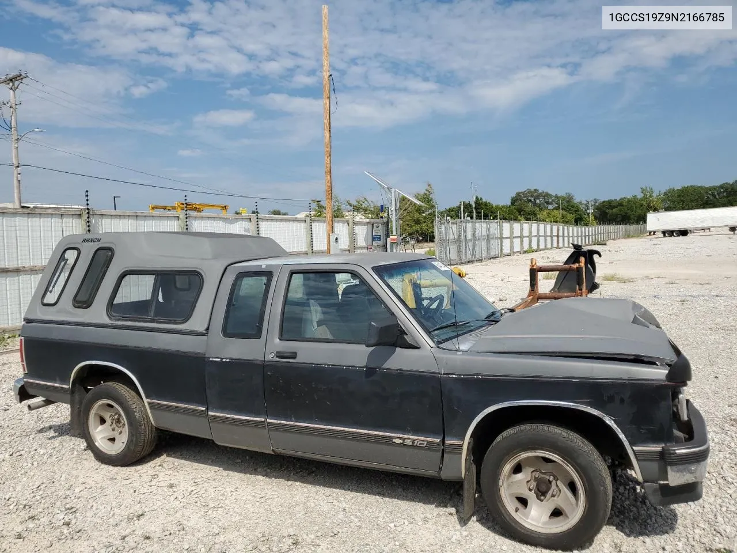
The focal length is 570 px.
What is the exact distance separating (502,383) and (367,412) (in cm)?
90

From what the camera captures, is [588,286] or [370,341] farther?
[588,286]

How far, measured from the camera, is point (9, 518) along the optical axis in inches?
155

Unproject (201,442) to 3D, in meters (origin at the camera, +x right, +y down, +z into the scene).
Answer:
(-1.57, 1.55, 5.34)

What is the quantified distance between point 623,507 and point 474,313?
5.29 ft

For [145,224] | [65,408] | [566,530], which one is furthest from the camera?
[145,224]

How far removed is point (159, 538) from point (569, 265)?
754 centimetres

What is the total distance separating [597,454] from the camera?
10.4 feet

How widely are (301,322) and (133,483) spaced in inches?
75.3

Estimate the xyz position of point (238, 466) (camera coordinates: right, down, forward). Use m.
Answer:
(-1.07, 1.58, 4.72)

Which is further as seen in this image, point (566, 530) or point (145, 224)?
point (145, 224)

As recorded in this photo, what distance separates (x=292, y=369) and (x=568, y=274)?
291 inches

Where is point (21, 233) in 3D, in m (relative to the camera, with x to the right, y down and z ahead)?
(-6.24, -0.77, 10.26)

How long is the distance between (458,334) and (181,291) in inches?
88.6

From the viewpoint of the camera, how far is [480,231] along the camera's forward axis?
32.2 metres

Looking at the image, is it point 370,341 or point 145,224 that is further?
point 145,224

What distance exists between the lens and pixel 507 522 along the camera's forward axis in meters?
3.35

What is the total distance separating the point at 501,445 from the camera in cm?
333

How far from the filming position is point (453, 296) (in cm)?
412

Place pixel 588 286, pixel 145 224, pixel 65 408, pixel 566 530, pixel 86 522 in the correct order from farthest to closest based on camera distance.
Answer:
pixel 145 224 > pixel 588 286 > pixel 65 408 > pixel 86 522 > pixel 566 530

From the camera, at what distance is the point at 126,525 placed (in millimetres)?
3783

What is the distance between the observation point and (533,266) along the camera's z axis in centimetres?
946

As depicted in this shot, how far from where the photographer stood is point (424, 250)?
39.8 metres
